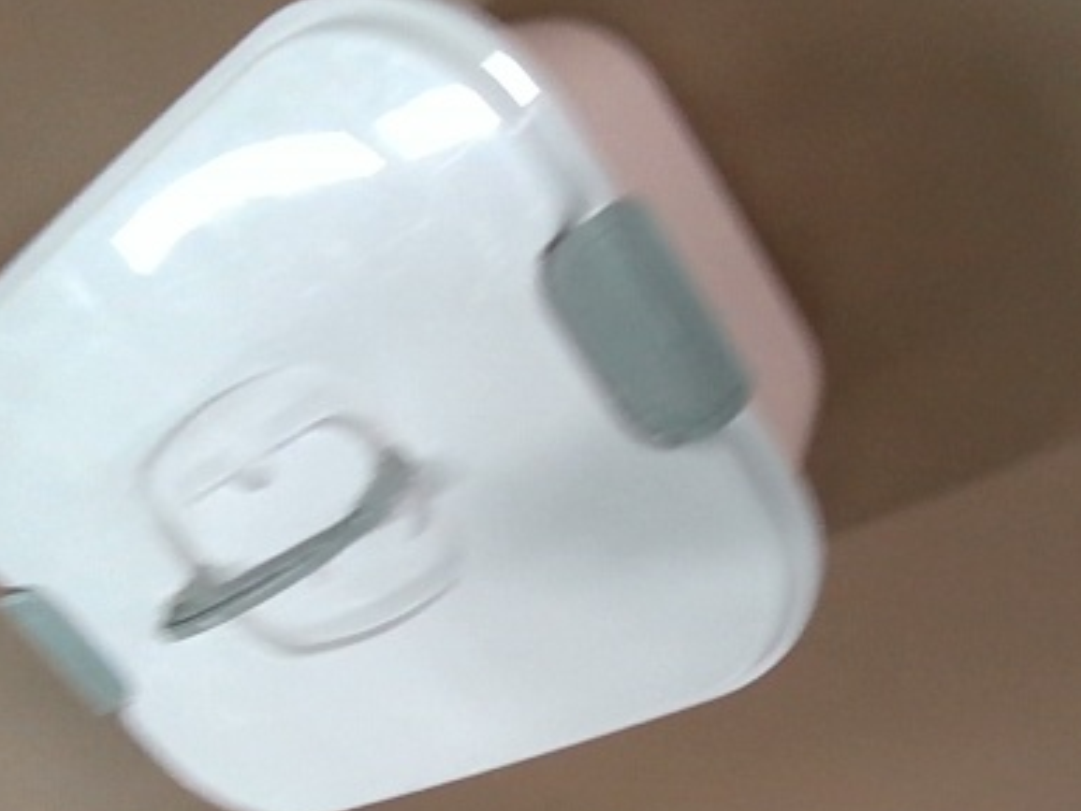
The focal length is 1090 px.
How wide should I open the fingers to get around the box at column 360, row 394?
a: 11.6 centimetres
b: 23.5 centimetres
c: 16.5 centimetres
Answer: b
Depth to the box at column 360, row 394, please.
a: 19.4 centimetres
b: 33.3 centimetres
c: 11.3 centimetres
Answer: b
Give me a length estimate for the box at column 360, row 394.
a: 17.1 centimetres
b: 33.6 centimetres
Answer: b
